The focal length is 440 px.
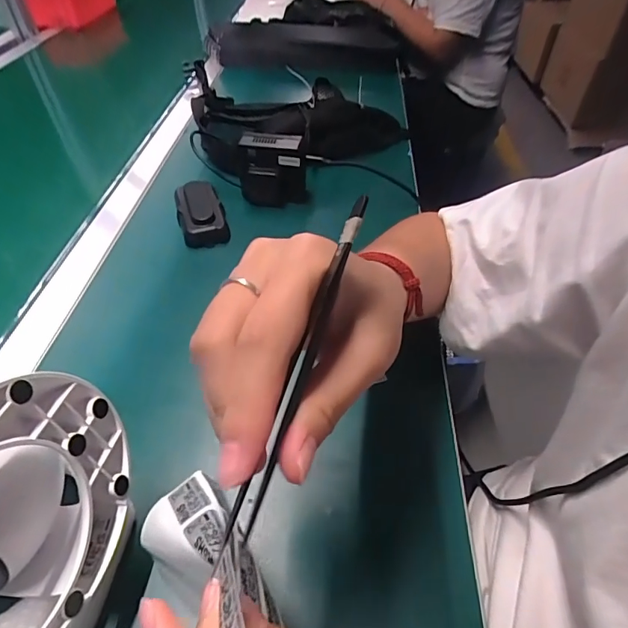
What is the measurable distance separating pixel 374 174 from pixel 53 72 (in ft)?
3.26

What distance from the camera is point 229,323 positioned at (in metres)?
0.15

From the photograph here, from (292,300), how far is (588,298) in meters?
0.18

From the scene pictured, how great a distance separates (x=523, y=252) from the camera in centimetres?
27.8

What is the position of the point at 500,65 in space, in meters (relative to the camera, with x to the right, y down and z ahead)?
(0.508, -0.677, 1.190)

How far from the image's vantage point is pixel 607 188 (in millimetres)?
233

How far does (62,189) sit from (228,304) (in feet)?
4.64

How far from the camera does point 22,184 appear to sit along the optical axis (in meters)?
1.25

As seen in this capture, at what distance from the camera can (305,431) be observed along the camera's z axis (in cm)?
14.3

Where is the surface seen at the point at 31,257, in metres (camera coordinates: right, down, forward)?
(-0.890, -0.178, 1.374)

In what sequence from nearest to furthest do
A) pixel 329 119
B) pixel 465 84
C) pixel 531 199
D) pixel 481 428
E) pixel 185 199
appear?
pixel 531 199
pixel 185 199
pixel 329 119
pixel 481 428
pixel 465 84

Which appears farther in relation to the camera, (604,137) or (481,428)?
(604,137)

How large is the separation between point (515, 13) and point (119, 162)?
1204 mm

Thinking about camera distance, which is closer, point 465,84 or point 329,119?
point 329,119

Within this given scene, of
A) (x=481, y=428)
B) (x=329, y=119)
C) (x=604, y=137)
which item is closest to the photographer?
(x=329, y=119)

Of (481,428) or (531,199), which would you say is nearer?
(531,199)

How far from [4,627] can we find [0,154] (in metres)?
1.31

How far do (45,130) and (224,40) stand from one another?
0.63 metres

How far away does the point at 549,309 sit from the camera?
0.26 metres

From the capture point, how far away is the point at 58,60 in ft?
3.67

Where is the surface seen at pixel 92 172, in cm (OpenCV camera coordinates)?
(-67.1, -42.9, 132.3)

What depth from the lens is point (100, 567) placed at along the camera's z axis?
0.23 metres

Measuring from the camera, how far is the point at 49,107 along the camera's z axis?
1126mm
